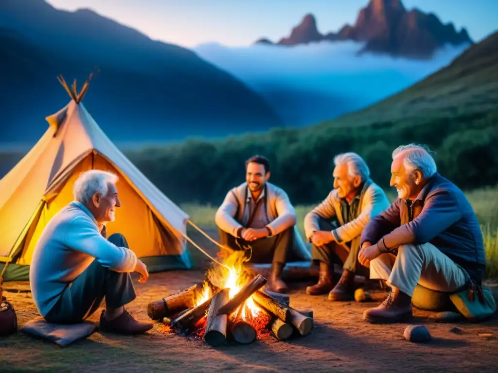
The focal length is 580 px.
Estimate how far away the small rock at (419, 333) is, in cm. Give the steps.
Opposite edges: (403, 334), (430, 334)
Real span ≈ 17.4 cm
Apparent span = 430 − 403 = 27 px
Distance = focal length × real span / apparent span = 580 × 17.4 / 27 = 373.8 cm
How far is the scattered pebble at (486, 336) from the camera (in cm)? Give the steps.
Opposite edges: (478, 335), (495, 336)
Real span ≈ 10.9 cm
Apparent span = √((495 − 478)² + (336 − 335)²) = 17 px
Distance = focal length × real span / apparent span = 580 × 10.9 / 17 = 371.9 cm
